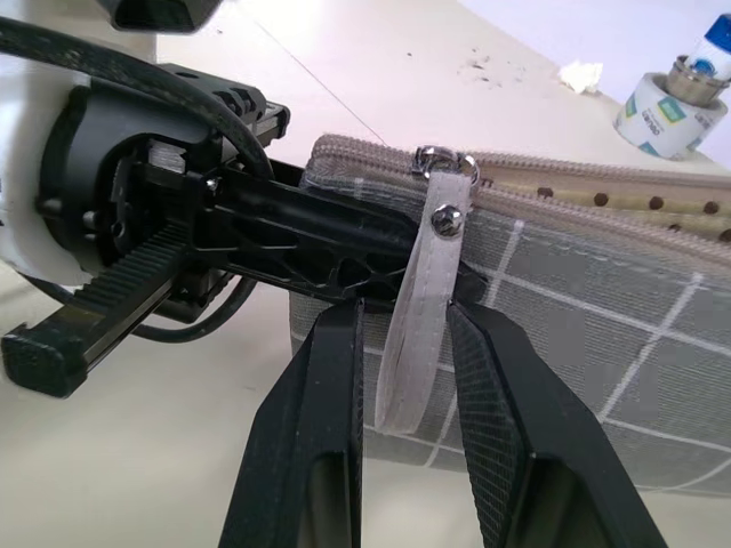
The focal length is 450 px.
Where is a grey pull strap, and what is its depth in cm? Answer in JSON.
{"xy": [418, 307], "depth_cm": 10.3}
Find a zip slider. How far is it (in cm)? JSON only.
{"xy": [442, 161], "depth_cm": 10.3}
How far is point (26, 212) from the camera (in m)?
0.11
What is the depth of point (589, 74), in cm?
55.6
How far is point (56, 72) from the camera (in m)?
0.10
